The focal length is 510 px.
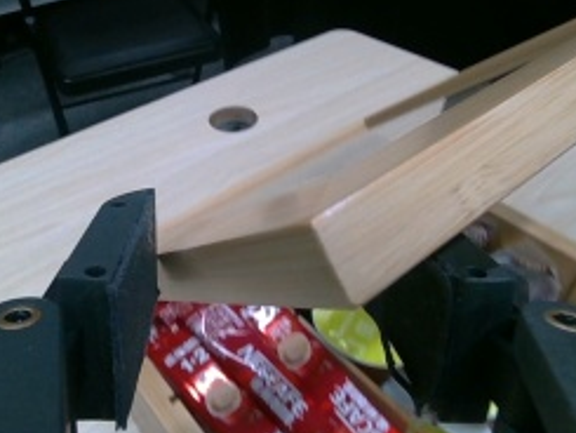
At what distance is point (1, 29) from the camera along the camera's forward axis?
205.9 centimetres

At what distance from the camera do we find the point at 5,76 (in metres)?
1.912

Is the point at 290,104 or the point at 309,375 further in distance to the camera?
the point at 290,104

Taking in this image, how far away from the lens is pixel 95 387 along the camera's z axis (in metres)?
0.075

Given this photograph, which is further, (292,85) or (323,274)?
(292,85)

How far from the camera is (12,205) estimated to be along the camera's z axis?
0.408 meters

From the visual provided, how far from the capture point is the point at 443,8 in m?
1.277

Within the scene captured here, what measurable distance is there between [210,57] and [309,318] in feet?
3.427

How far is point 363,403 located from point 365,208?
168 millimetres

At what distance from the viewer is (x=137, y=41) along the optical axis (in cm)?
115.1

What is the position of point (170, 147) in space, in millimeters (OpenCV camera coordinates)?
(-113, -66, 478)

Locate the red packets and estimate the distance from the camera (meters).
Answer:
(276, 396), 0.213 meters

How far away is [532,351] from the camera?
0.069 meters

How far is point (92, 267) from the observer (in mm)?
74

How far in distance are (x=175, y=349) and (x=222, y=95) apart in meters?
0.375

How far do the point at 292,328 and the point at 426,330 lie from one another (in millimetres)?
161

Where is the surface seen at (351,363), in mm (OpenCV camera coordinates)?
(27, 65, 232)

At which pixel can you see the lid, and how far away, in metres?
[476,172], 0.087 metres

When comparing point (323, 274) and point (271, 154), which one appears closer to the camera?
point (323, 274)
